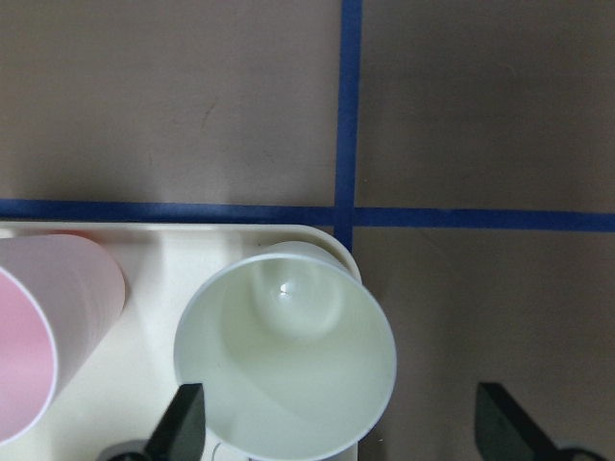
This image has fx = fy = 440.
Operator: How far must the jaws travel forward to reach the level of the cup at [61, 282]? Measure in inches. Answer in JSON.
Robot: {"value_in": 0.7}
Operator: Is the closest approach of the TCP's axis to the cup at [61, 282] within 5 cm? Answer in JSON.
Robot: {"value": false}
